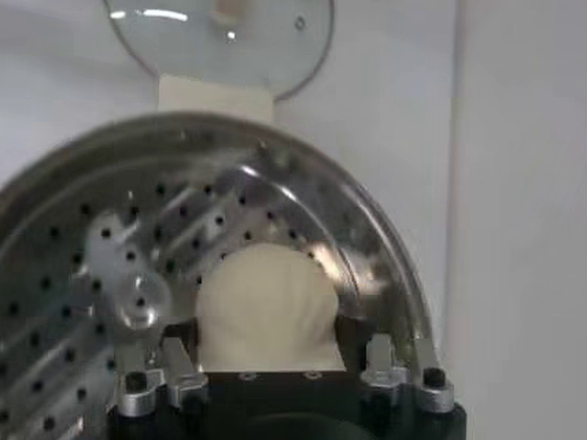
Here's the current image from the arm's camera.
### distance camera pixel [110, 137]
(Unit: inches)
9.6in

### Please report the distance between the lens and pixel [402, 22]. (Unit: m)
0.636m

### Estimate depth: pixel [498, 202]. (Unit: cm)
56.5cm

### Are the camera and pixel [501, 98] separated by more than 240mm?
Yes

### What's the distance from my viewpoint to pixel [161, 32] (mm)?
495mm

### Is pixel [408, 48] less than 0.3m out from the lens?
No

